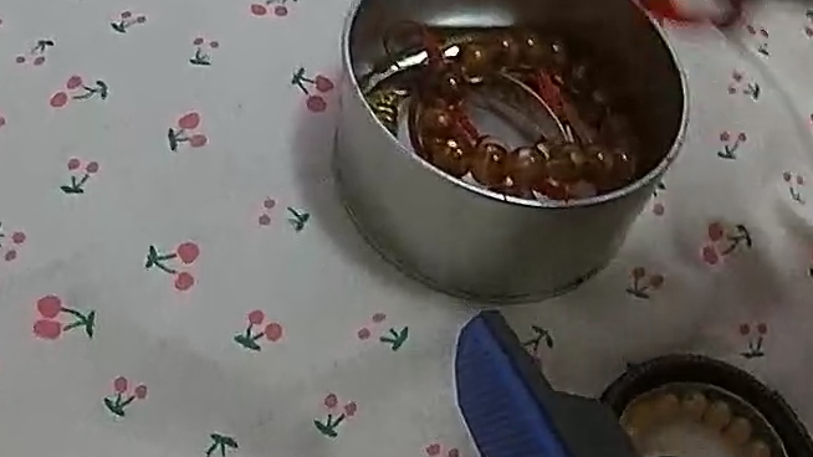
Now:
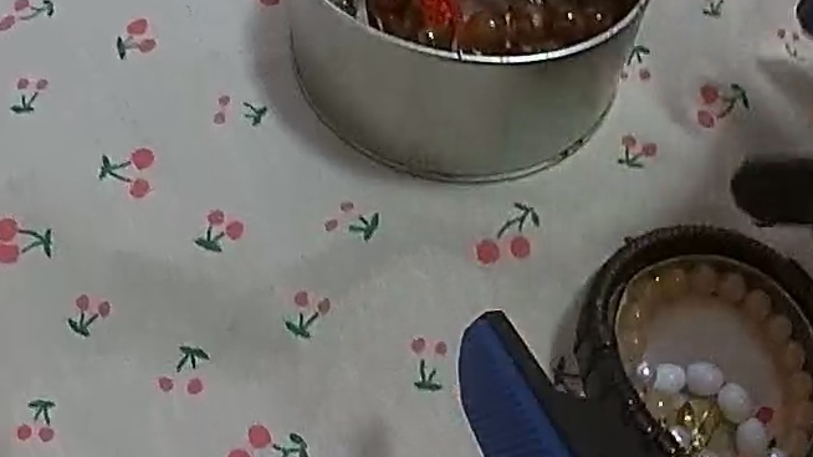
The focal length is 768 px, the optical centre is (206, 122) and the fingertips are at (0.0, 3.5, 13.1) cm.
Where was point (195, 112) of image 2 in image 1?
[241, 212]
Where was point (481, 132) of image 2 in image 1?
[506, 253]
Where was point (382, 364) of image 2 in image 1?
out of view
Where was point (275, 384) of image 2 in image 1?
out of view
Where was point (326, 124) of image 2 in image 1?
[364, 236]
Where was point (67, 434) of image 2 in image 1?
out of view
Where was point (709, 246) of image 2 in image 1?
[702, 375]
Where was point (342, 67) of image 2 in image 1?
[382, 181]
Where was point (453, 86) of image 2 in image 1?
[484, 207]
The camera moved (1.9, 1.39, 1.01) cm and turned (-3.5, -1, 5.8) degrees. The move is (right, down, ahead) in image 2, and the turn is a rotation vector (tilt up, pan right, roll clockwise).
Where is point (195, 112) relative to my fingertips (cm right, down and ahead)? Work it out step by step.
In image 1: (241, 212)
Lens distortion: small
With the camera's turn undone = (241, 212) rotated by (3.5, 1, -5.8) degrees = (261, 160)
Shift in x = 261 - 195 = 66 px
Pixels from centre = 261 - 206 = 55 px
Depth = (focal length × move right - pixels from centre × move ahead) / shift = (768 × 1.9 - 55 × 1.01) / 66 = (1459.2 - 55.55) / 66 = 1403.65 / 66 = 21.3 cm
Right of the camera = (x - centre x) × depth / focal length = (195 - 206) × 21.3 / 768 = -0.3 cm
Down from the camera = (y - centre y) × depth / focal length = (112 - 122) × 21.3 / 768 = -0.3 cm
Offset = (right, down, depth) - fingertips = (-0.3, -0.3, 21.3) - (0.0, 3.5, 13.1) = (-0.3, -3.8, 8.2) cm
Would closing now pinch that exact spot? no
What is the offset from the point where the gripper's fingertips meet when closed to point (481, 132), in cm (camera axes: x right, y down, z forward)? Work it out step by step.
In image 1: (506, 253)
Lens distortion: too large to triangulate
Estimated depth ≈ 17.2 cm
Right of the camera ≈ 6.5 cm
Down from the camera ≈ 0.2 cm
Offset = (right, down, depth) - fingertips = (6.5, 0.2, 17.2) - (0.0, 3.5, 13.1) = (6.5, -3.3, 4.1) cm
Would closing now pinch that exact spot? no
